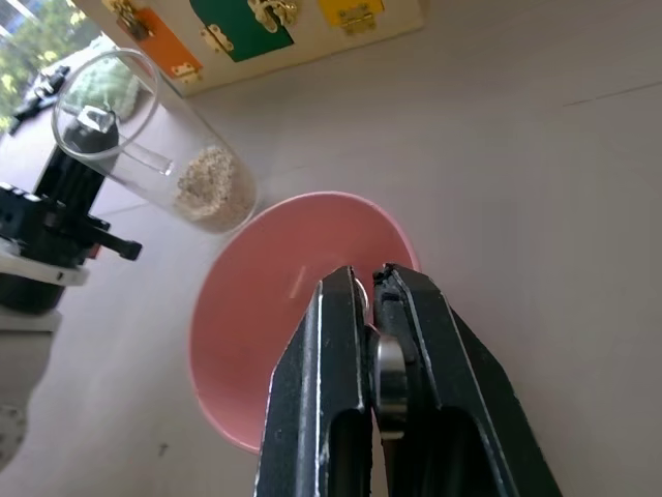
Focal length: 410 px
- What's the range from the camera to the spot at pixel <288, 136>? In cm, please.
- about 35.1 cm
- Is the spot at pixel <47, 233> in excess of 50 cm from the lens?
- no
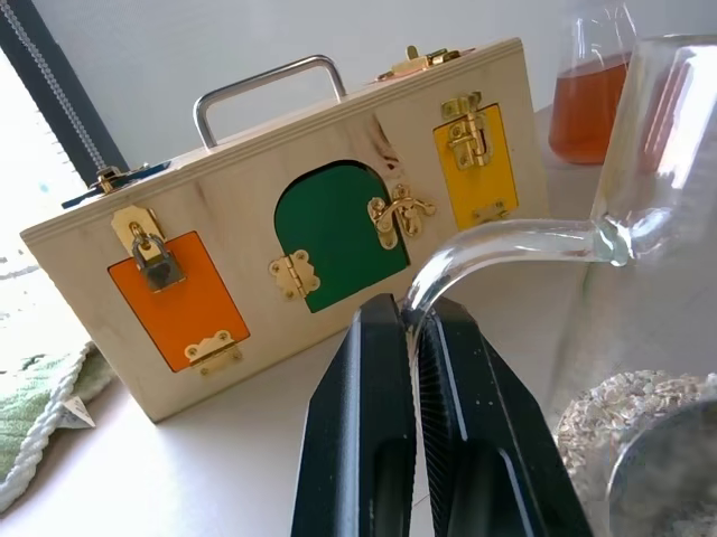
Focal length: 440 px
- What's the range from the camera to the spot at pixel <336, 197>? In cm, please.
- about 23.8 cm
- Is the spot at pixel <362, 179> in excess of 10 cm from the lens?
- yes
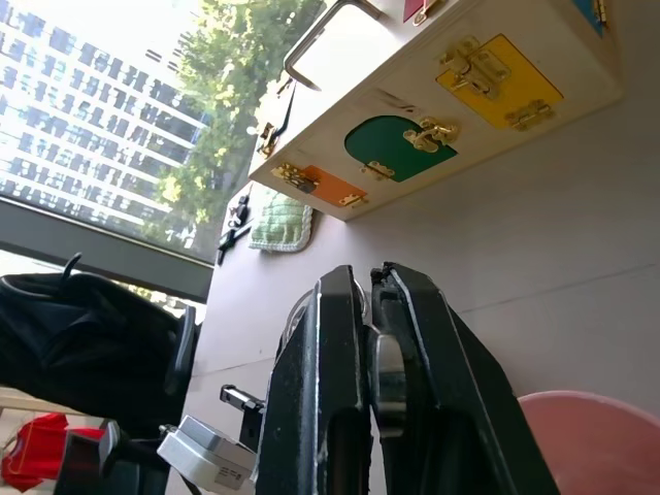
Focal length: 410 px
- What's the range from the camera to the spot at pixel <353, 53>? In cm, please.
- about 29.1 cm
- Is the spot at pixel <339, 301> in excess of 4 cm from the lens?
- yes
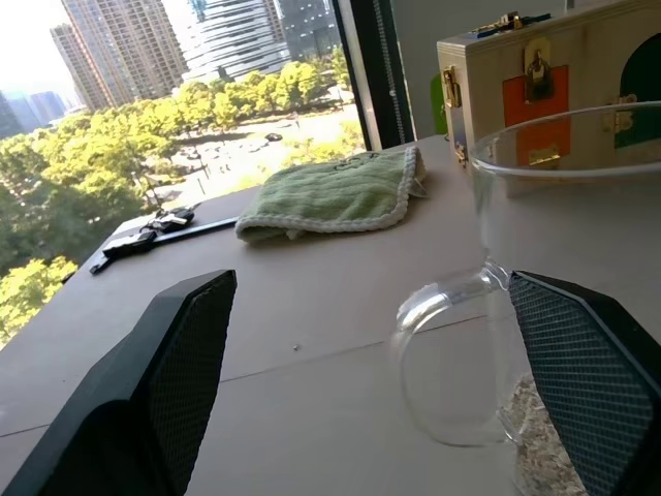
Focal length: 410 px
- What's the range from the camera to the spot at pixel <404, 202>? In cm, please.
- about 38.7 cm
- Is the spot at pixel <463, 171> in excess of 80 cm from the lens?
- no
